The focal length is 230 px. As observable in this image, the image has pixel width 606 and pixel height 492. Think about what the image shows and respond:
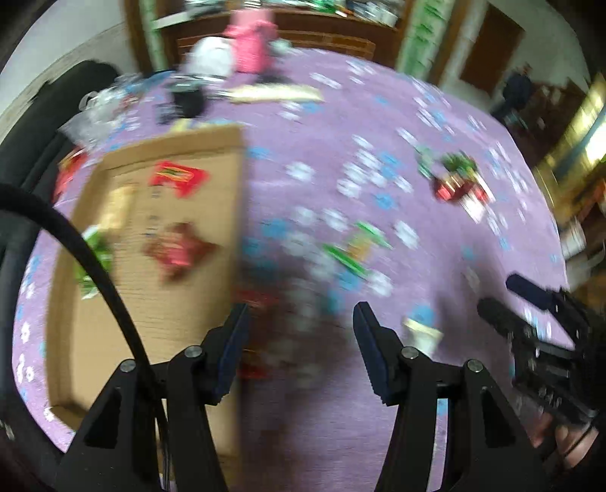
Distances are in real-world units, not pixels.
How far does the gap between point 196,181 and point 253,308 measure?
0.422ft

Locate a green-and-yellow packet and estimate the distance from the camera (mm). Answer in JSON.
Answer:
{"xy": [356, 246], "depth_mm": 205}

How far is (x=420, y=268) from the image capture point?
202 millimetres

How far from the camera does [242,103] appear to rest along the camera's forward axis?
0.295 metres

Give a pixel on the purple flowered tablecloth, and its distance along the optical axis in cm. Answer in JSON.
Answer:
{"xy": [341, 113], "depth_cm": 29.8}

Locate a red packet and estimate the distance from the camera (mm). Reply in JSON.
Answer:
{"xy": [257, 298], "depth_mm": 177}

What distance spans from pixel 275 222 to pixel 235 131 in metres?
0.101

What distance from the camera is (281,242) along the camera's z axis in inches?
7.92

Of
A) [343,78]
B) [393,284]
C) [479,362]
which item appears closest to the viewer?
[479,362]

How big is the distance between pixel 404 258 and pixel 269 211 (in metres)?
0.135

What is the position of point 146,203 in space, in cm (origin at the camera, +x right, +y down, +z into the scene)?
(-15.9, -4.8, 19.9)

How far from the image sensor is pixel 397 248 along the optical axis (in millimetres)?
209

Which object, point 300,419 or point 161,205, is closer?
point 300,419

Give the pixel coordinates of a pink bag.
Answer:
[249,42]

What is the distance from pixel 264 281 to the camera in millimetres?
185

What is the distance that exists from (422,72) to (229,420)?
4.878 feet

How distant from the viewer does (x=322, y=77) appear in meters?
0.349

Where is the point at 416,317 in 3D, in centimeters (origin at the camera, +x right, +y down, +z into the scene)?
(10.2, 6.0, 18.1)

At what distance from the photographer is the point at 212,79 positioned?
1.017 ft

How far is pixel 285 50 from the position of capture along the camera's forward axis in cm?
36.7

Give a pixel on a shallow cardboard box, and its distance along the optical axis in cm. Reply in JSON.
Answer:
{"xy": [159, 265], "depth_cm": 17.2}

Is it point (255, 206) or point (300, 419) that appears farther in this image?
point (255, 206)
